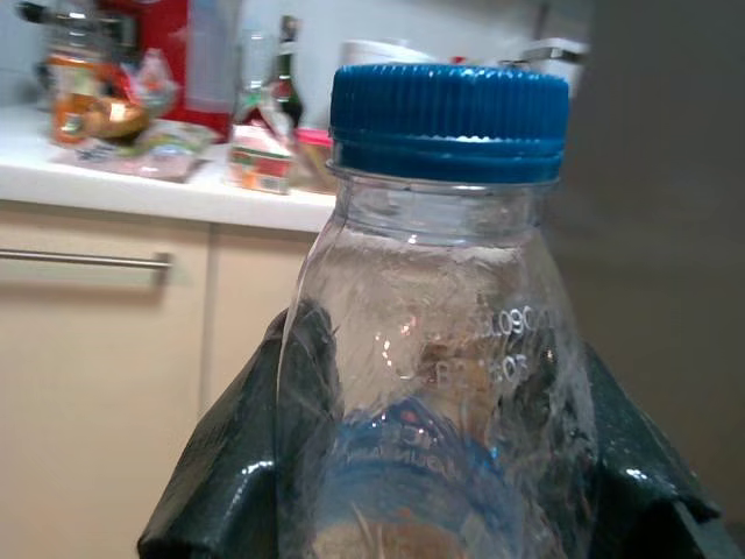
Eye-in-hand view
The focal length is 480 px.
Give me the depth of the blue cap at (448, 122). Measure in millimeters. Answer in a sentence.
The blue cap at (448, 122) sits 61mm from the camera.

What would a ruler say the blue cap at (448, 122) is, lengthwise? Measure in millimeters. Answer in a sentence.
The object referred to as the blue cap at (448, 122) is roughly 33mm long.

